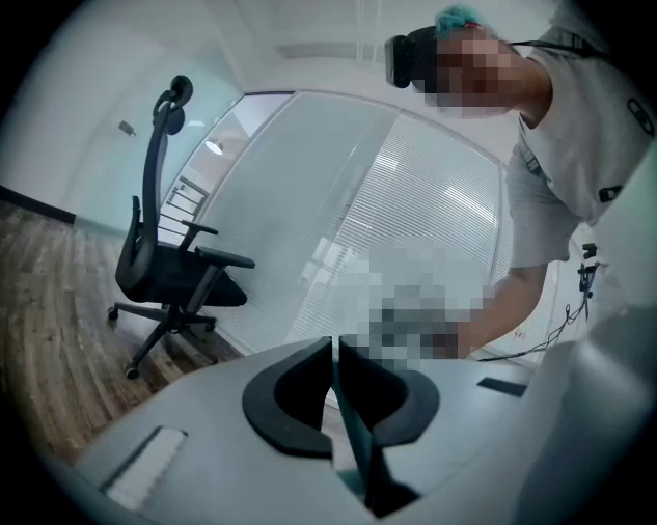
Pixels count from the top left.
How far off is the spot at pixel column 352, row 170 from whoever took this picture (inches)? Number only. 39.4
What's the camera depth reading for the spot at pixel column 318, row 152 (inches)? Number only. 41.5
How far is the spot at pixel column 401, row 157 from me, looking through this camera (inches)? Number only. 38.6
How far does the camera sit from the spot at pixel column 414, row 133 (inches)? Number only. 39.3
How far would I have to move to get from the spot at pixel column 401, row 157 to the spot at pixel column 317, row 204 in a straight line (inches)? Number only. 29.3
